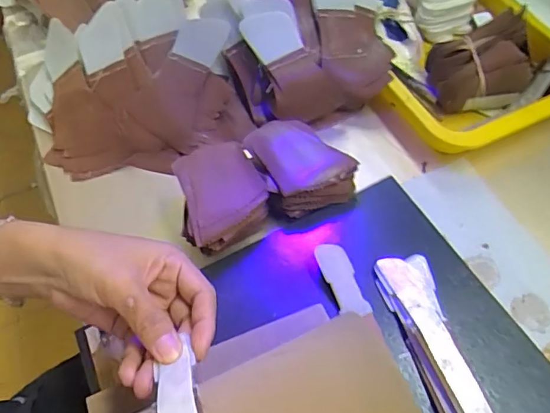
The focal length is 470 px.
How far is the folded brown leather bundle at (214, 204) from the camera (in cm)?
40.6
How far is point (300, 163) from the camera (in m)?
0.405
